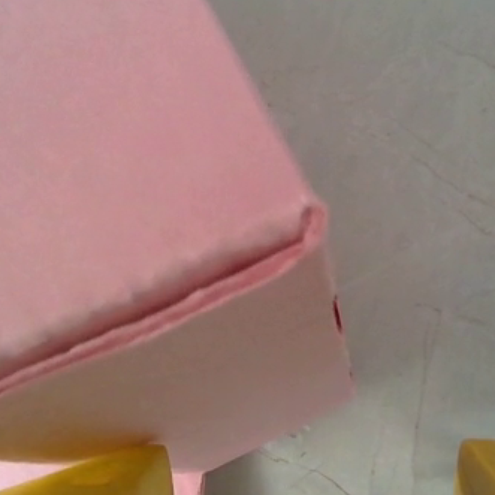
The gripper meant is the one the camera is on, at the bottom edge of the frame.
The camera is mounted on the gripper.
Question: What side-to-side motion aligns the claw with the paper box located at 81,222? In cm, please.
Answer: From here, 2.3 cm left.

